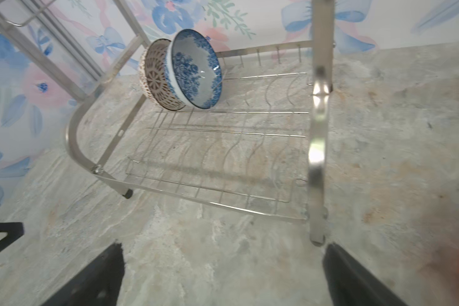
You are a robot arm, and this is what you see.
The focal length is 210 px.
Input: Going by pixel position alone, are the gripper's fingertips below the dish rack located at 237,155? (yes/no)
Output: Yes.
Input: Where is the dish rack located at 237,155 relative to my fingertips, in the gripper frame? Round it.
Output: Right: 0.01 m, down: 0.10 m, forward: 0.24 m.
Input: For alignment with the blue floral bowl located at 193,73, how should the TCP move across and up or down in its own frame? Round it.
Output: Left: 0.06 m, up: 0.01 m.
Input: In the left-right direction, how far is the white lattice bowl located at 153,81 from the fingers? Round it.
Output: Left: 0.12 m.
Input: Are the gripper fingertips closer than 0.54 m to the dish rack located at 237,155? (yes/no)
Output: Yes.
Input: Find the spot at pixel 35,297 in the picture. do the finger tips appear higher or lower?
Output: Higher.
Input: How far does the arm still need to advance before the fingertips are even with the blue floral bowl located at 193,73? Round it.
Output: 0.31 m.
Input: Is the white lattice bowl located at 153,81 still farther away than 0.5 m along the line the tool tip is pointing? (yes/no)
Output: No.
